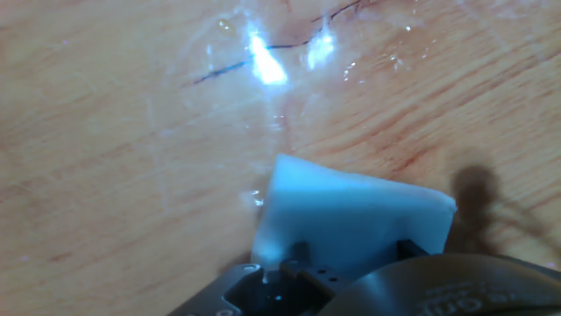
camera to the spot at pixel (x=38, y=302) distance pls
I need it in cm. 22.4 centimetres.
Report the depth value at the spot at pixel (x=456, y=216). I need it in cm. 23.3 centimetres.
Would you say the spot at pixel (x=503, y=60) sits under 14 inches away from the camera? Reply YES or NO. YES.
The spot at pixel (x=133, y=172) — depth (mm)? 222 millimetres.
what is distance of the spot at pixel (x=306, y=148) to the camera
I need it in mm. 226 millimetres.
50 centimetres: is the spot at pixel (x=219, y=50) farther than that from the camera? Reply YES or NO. NO.
